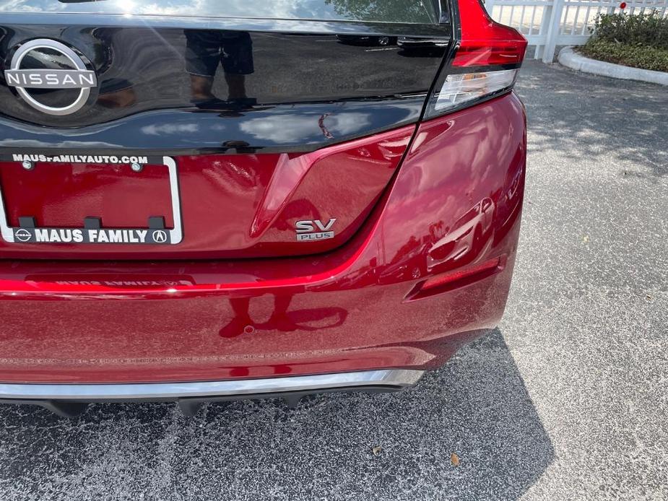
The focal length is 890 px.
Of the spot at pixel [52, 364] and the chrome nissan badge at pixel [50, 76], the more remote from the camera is the spot at pixel [52, 364].
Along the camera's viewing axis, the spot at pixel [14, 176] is 157 centimetres out.
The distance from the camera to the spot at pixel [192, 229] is 164 centimetres.
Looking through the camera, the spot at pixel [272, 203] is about 163 centimetres away.
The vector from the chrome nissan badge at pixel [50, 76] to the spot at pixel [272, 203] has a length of 44 centimetres.
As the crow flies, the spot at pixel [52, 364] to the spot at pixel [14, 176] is 38 centimetres.
